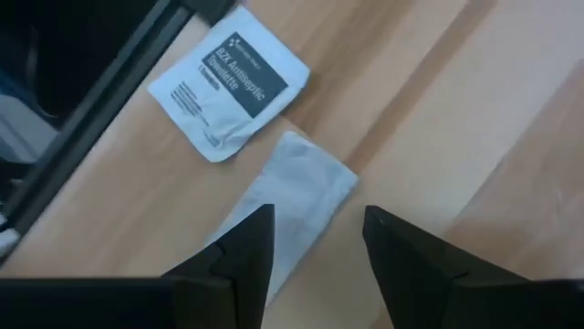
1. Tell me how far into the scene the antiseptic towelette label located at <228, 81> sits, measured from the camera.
approx. 11.5 centimeters
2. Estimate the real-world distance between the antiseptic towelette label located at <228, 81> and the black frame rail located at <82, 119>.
approx. 7.1 centimeters
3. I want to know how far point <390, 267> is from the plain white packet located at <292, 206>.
approx. 3.8 centimeters
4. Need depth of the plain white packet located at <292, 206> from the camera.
approx. 10.6 centimeters
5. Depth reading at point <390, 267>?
approx. 8.4 centimeters
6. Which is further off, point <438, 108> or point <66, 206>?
point <66, 206>
